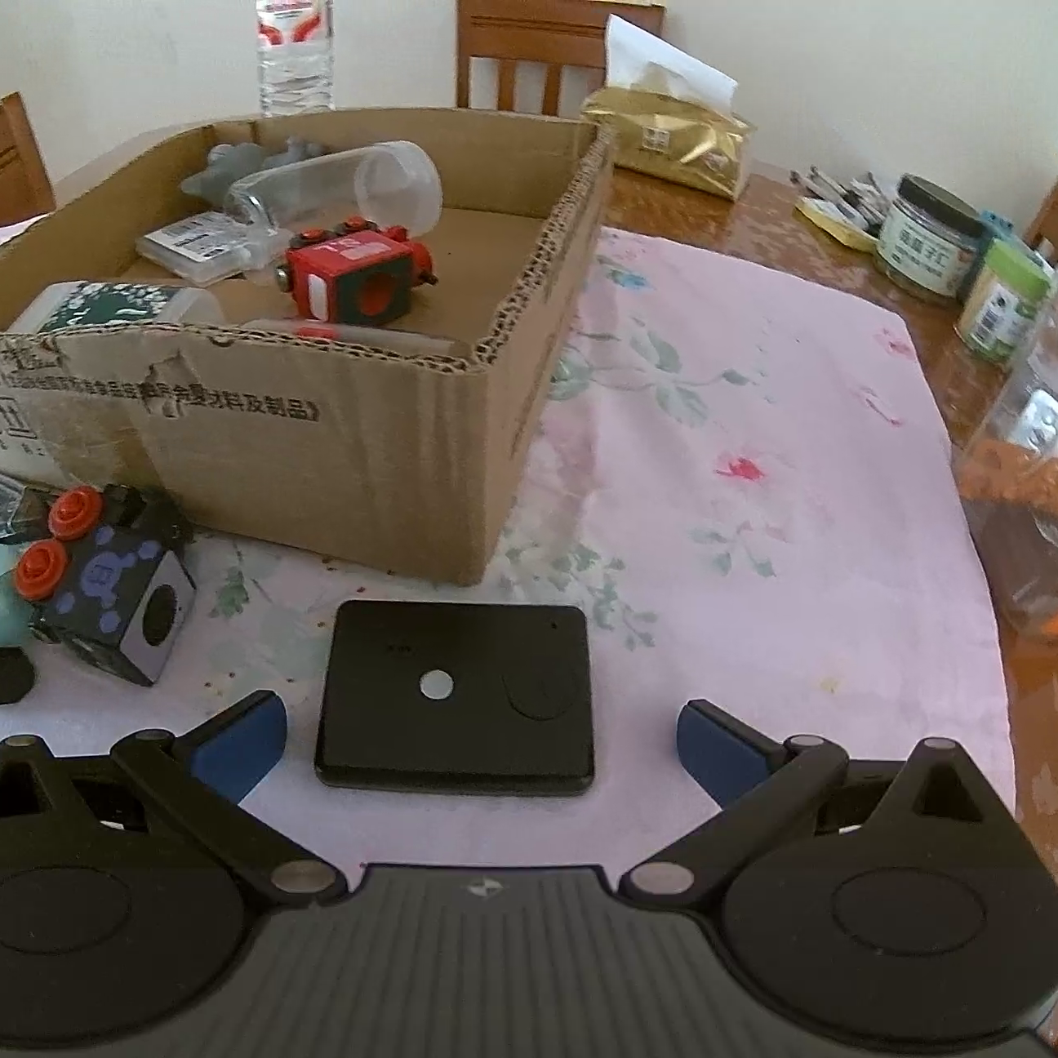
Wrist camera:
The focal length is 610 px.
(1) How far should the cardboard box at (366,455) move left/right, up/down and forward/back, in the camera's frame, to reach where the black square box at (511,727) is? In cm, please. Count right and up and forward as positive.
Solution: [3.2, -6.3, 1.2]
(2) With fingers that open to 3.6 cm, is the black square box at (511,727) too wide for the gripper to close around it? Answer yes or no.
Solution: Yes
